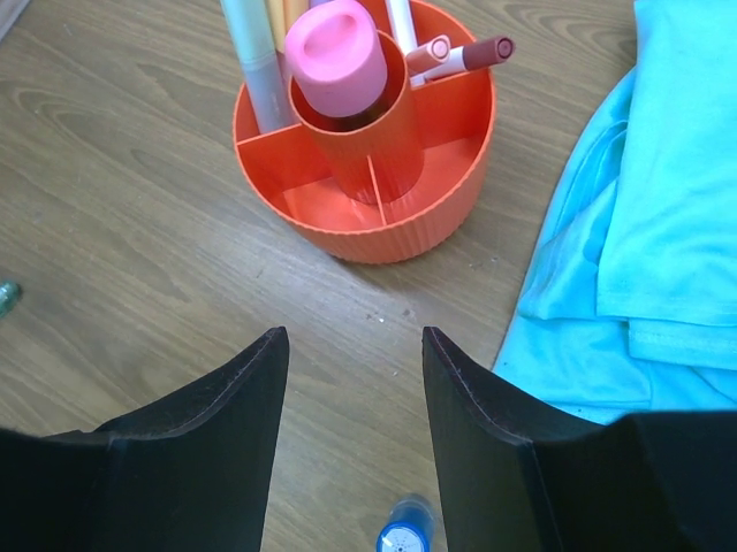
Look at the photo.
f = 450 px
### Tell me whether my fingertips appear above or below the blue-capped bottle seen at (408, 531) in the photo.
Above

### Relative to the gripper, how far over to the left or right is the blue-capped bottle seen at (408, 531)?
2.5 centimeters to the right

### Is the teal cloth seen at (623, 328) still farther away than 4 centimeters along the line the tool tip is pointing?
Yes

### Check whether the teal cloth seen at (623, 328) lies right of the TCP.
Yes

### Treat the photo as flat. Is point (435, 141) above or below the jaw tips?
Above

